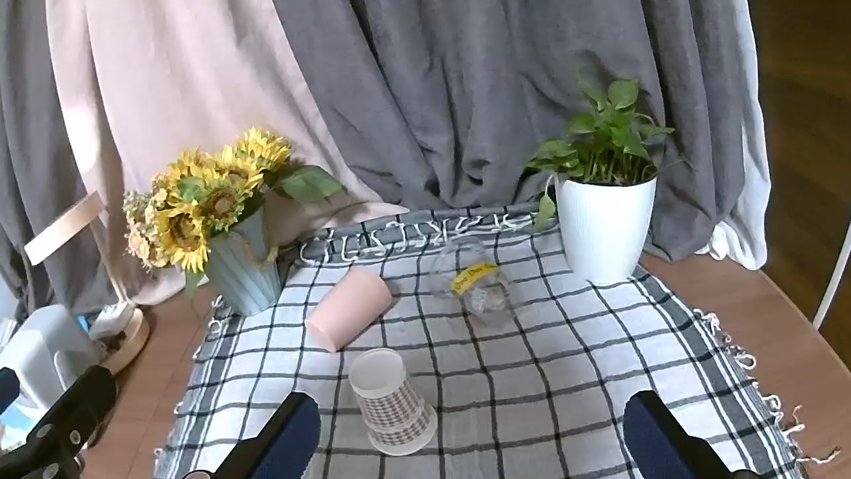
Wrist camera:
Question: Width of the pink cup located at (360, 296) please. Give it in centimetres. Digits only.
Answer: 6.8

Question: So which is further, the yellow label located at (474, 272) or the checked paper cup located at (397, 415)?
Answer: yellow label

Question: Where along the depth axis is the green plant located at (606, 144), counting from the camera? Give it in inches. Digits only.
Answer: 18.2

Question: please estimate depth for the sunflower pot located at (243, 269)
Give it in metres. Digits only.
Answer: 0.554

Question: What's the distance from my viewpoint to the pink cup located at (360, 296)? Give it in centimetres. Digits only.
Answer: 52.2

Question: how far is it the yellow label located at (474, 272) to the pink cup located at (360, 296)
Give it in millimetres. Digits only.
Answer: 153

